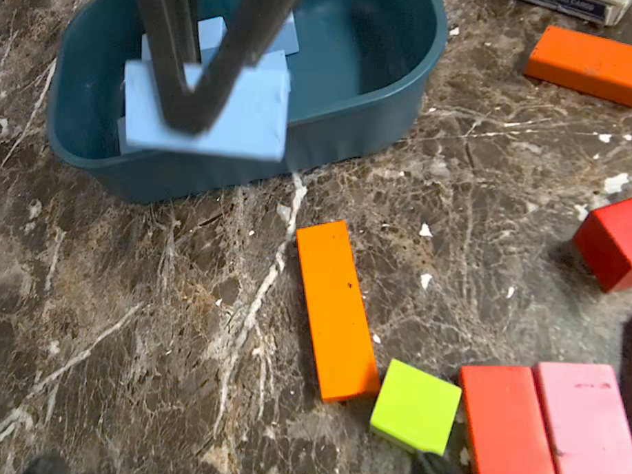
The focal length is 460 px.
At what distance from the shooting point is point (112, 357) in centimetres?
26.8

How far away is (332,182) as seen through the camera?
303 millimetres

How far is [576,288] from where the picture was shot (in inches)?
10.27

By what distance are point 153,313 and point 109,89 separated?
0.18 metres

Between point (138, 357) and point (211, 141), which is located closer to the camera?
point (211, 141)

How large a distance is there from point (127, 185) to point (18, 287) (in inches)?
4.40

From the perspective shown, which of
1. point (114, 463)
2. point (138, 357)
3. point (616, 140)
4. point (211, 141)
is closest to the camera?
point (211, 141)

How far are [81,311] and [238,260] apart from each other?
108 millimetres

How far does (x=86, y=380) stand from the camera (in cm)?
26.3

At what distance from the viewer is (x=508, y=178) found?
0.29 metres

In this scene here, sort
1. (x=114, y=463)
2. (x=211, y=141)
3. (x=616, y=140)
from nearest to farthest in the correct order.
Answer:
(x=211, y=141) → (x=114, y=463) → (x=616, y=140)

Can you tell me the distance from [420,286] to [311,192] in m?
0.09

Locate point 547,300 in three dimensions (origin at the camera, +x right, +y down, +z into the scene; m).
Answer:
(0.111, 0.028, 0.260)

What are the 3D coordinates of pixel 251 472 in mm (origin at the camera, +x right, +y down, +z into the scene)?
(-34, 110, 236)

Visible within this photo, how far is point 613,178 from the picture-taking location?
28.5 cm

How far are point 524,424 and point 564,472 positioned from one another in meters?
0.02

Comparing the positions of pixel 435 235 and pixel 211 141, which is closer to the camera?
pixel 211 141

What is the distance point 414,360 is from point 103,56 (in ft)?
0.97

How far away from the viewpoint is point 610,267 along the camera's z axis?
248 millimetres

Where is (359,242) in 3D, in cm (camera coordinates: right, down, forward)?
(2.2, 0.2, 28.3)

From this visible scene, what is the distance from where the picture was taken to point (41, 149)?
347 mm

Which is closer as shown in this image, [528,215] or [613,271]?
[613,271]

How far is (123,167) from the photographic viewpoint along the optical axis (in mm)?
251
